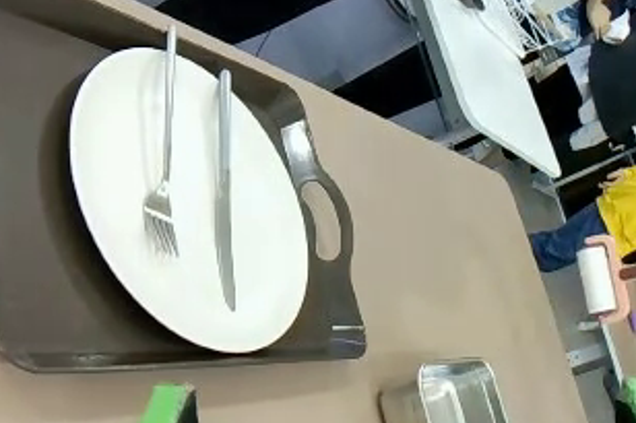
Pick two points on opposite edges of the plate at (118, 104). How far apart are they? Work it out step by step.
True size ≈ 25.3 cm
Edges: (97, 65), (279, 338)
Size in the image = sqrt((279 - 97)^2 + (338 - 65)^2) = 328 px
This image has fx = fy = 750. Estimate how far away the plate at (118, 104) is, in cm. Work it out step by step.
Depth = focal length * true size / size in the image = 750 * 25.3 / 328 = 57.9 cm
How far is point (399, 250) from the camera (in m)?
0.874
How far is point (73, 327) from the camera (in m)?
0.441
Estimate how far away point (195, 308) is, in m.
0.525
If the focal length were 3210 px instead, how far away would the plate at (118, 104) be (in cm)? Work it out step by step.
Depth = focal length * true size / size in the image = 3210 * 25.3 / 328 = 247.6 cm
